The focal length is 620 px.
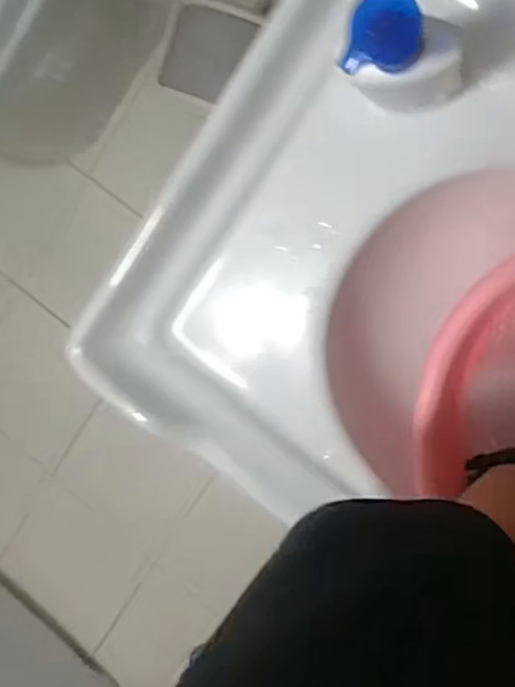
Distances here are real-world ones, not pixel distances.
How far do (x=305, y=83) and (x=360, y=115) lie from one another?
0.160 ft

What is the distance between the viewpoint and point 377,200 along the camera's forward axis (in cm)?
47.4

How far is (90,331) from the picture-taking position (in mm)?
506

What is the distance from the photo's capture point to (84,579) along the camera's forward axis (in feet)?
5.116

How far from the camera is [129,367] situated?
1.691 ft

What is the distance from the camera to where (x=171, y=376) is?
0.520 m

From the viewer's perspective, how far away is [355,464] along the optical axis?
508mm

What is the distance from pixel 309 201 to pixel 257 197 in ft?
0.136

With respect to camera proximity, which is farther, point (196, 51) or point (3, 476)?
point (3, 476)

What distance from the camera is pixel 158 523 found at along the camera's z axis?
5.142ft

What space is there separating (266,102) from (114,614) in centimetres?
132.6

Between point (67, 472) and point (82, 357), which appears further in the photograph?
point (67, 472)

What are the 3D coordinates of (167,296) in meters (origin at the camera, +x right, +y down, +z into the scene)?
(-0.068, -0.041, 0.507)

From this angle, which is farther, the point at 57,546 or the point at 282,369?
the point at 57,546

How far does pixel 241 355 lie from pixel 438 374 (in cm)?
15.8

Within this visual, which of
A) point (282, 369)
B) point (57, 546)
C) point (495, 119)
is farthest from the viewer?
point (57, 546)

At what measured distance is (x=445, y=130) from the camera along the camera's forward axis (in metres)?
0.436

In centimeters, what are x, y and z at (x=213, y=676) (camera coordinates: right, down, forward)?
(-1.5, 13.3, 29.0)

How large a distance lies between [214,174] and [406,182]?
150 mm

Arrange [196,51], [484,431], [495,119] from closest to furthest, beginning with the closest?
[495,119]
[484,431]
[196,51]

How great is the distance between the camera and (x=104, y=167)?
1365mm

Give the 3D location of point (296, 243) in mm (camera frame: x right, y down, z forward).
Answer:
(32, -83, 497)

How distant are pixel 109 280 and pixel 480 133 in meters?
0.305
